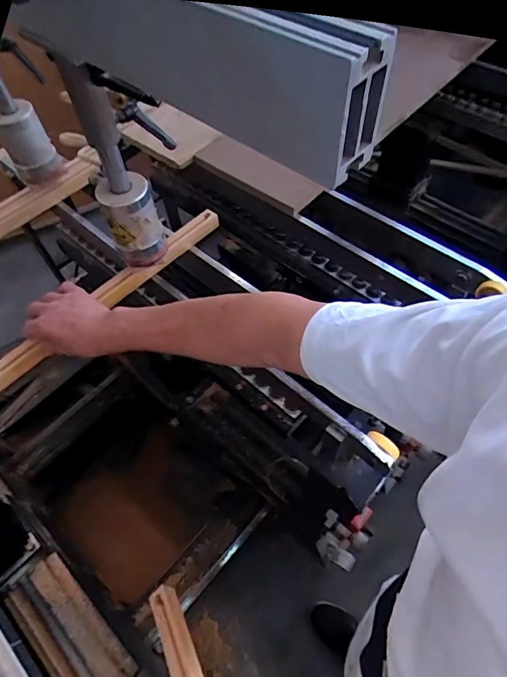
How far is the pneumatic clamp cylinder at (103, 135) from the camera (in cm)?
52.2
